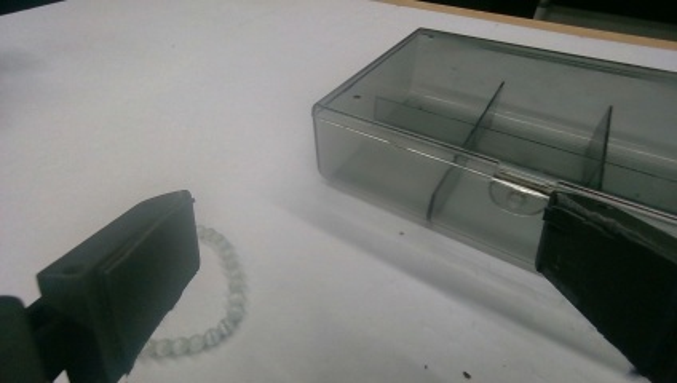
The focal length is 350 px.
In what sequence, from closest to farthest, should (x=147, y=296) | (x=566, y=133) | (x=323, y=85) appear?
(x=147, y=296) → (x=566, y=133) → (x=323, y=85)

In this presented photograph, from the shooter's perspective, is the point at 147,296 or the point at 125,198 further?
the point at 125,198

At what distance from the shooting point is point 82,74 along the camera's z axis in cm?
29.4

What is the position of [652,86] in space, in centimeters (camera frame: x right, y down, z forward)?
(16.5, -5.5, 18.1)

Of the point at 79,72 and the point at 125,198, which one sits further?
the point at 79,72

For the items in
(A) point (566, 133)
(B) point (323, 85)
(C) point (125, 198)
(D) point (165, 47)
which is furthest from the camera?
(D) point (165, 47)

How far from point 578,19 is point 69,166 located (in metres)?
1.718

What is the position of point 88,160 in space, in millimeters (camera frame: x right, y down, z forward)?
(-151, -19, 209)

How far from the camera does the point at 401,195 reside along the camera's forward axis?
6.29 inches

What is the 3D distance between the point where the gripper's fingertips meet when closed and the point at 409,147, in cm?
4.3

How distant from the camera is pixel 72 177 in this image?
0.648 feet

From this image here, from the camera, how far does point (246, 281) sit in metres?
0.147

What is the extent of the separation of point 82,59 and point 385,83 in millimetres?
290

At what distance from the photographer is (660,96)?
0.181m

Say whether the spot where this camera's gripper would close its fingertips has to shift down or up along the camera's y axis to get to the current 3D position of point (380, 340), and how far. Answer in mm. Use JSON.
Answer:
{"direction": "down", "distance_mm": 49}

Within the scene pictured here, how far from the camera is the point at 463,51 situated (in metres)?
0.215

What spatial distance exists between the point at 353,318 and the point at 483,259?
6.4 centimetres

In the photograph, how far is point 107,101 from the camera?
260mm

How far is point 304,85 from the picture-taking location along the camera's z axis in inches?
10.88

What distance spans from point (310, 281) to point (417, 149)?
7.0 cm

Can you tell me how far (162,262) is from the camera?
70 mm

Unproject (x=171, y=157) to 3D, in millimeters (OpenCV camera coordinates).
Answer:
(-101, -21, 210)

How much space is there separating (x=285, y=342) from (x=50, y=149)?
0.203m

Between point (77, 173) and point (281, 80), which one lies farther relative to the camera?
point (281, 80)

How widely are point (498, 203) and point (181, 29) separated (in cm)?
37.8

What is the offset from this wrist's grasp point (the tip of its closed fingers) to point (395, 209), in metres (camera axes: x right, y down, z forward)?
(0.020, 0.003, 0.064)

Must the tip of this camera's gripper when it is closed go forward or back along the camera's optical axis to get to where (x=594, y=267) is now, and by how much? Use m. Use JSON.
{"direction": "back", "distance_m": 0.043}
